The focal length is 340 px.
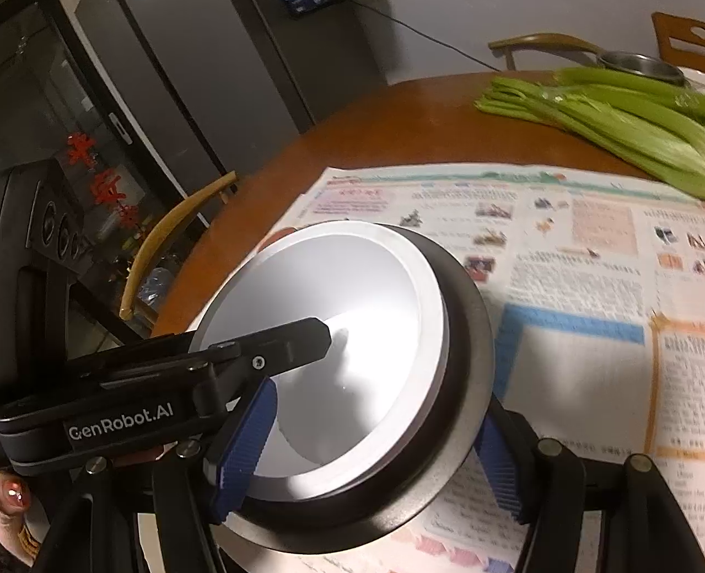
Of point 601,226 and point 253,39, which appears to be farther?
point 253,39

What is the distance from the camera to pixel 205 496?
63 mm

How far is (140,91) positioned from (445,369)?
5.248 feet

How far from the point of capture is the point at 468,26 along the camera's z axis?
38.83 inches

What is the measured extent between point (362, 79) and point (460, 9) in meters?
0.513

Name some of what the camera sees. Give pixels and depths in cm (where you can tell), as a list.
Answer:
- fridge [181,44]: 80.3 cm
- metal bowl [638,64]

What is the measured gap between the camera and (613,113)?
26.0cm

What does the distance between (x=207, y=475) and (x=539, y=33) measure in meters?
1.452

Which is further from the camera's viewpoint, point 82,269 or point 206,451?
point 82,269

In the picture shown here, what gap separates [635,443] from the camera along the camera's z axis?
0.125 metres

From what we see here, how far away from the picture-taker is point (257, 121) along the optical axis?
0.984 meters

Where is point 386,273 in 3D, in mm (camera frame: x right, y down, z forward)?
(13, -5, 133)

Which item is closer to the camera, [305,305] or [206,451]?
[206,451]

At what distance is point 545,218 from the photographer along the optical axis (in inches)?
10.28

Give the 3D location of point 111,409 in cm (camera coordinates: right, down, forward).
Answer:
(-6.6, 3.3, 7.0)

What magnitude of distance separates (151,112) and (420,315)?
1589mm

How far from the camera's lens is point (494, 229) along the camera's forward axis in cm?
27.7

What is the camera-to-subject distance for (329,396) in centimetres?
14.4
